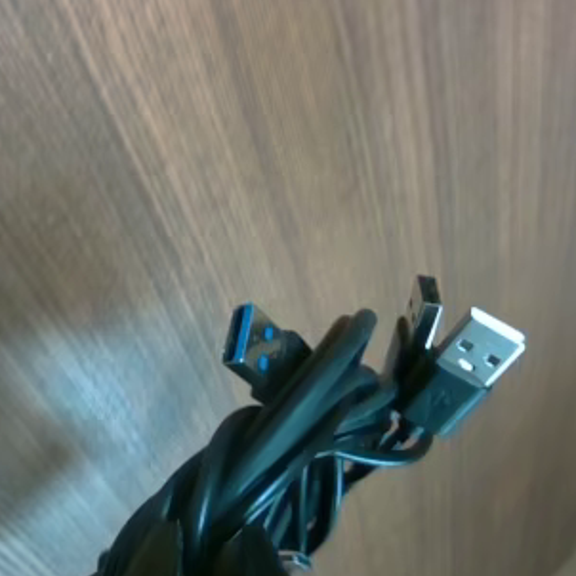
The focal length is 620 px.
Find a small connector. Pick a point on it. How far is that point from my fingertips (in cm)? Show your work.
Where the fingertips would meet: at (206, 556), depth ≈ 9.5 cm
Small connector: at (447, 386), depth ≈ 12.9 cm
Forward = object depth − fingertip depth = 12.9 − 9.5 = 3.4 cm
Right of the fingertips ≈ 5.0 cm
Down from the fingertips ≈ -2.3 cm
Distance = √(forward² + right² + down²) = √(3.4² + 5.0² + (-2.3)²) = 6.5 cm
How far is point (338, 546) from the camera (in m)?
0.458
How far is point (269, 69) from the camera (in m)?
0.248
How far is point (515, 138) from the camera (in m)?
0.360
